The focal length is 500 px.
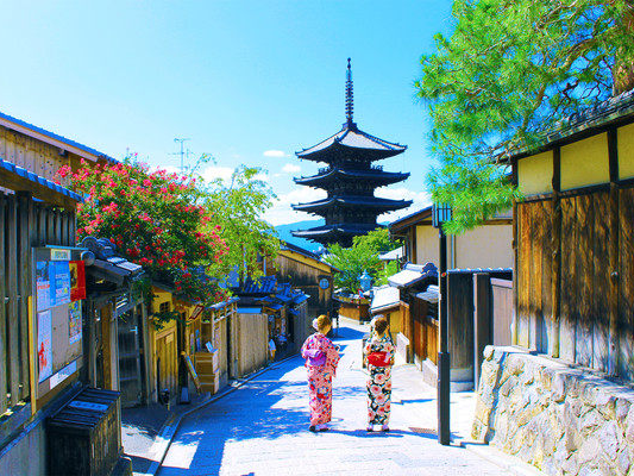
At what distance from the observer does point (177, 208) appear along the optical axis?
9.64m

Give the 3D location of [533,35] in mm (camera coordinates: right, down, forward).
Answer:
(2043, -1914, 4730)

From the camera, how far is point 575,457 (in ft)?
14.7

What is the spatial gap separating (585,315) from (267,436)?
4.66 m

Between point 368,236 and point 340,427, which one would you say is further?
point 368,236

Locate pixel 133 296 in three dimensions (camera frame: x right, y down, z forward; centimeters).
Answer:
(-307, 99, 833)

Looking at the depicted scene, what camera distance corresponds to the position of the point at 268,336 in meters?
19.9

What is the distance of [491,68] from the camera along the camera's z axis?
16.5ft

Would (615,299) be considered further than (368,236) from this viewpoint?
No

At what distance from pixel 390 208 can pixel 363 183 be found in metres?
3.21

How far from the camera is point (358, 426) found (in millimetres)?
7718

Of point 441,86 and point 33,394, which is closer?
point 33,394

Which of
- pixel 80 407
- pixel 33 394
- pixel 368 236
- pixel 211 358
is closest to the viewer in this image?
pixel 33 394

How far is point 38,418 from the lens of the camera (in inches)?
170

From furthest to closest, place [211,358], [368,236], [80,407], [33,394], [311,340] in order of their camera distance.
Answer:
[368,236] > [211,358] > [311,340] > [80,407] > [33,394]

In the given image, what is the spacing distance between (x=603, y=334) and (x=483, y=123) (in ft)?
7.65

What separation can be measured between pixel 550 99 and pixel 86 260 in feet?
17.3

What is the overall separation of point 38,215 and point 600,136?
5.30m

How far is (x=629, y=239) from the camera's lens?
430cm

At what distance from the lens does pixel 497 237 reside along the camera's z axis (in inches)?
489

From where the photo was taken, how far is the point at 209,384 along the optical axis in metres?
12.0

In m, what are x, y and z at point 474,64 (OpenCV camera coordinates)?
(1.60, -1.76, 5.09)

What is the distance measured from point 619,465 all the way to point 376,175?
3886cm
